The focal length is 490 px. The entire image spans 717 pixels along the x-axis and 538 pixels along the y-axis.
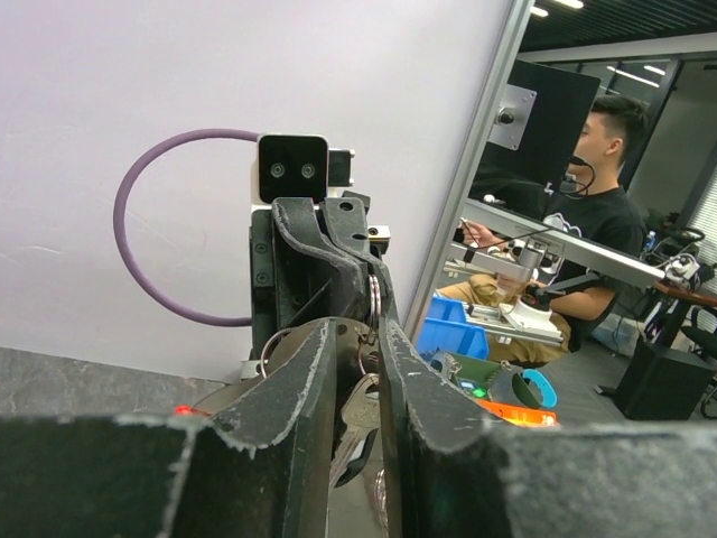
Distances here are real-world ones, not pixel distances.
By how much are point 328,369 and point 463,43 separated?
0.793 m

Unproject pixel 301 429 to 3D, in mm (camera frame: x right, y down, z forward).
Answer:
(-8, 24, 72)

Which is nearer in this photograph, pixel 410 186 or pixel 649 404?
pixel 410 186

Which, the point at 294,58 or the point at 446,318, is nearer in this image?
the point at 294,58

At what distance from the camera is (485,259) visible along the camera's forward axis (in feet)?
3.271

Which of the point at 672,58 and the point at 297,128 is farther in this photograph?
the point at 672,58

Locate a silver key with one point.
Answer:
(364, 407)

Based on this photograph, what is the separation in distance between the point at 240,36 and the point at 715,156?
4.683 meters

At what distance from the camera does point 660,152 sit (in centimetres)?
452.7

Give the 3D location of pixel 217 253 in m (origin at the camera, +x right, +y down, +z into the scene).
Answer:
(-0.245, -0.026, 0.847)

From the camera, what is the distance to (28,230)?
0.795m

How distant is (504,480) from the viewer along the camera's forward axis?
0.035 metres

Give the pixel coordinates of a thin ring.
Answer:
(374, 300)

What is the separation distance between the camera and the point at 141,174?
30.96 inches

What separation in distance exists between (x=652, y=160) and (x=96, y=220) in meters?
5.061

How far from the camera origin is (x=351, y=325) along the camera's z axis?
164 millimetres

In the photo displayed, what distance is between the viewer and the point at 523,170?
0.956 meters

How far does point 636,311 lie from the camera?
13.268 feet

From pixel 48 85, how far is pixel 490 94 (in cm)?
68.7
